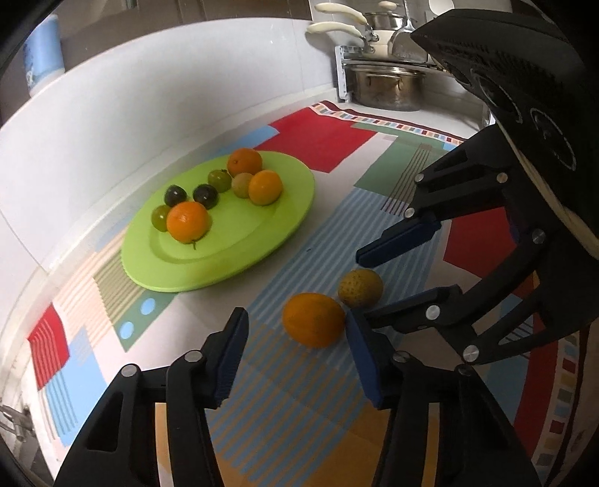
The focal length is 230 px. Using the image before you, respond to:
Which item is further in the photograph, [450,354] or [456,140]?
[456,140]

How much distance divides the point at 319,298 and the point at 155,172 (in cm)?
28.0

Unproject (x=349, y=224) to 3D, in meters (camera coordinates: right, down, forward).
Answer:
(0.045, -0.026, 0.195)

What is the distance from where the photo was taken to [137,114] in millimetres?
202

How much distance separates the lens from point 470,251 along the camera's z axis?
15.5cm

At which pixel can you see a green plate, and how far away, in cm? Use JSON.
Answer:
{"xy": [232, 255], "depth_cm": 17.3}

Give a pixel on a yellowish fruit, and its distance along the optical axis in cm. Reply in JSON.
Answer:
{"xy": [360, 287], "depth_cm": 12.9}

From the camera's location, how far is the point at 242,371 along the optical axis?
12.5 cm

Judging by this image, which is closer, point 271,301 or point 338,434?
point 338,434

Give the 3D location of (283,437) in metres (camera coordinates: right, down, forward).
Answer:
(-0.007, 0.099, 0.095)

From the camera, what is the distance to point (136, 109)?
0.648 feet

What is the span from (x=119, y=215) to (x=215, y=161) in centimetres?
15.2

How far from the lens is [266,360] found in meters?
0.13

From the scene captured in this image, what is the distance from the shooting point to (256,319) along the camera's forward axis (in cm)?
14.8

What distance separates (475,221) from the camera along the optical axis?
6.91 inches

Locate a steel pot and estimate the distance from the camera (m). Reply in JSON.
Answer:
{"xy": [386, 86], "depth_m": 0.395}

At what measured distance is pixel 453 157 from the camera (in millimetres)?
106

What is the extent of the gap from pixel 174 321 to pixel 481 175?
22.3 cm

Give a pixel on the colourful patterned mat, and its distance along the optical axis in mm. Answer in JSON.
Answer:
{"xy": [337, 150], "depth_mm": 296}

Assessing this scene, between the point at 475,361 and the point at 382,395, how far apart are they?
0.136 ft

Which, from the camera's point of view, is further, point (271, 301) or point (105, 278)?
point (105, 278)
